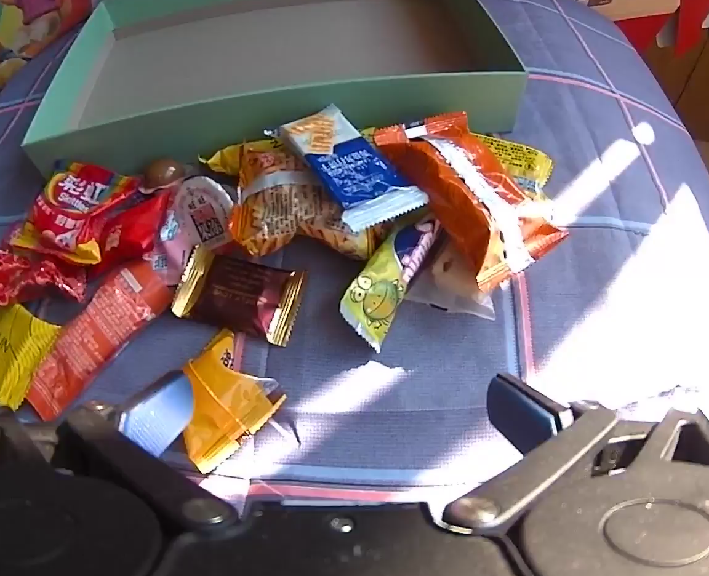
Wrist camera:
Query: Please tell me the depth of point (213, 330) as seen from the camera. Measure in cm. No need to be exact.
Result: 26 centimetres
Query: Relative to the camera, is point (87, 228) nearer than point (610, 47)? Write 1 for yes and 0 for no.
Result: 1
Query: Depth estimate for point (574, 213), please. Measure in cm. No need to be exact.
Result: 29 centimetres
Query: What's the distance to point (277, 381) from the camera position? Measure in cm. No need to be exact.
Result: 24 centimetres
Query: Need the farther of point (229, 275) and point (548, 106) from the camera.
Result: point (548, 106)
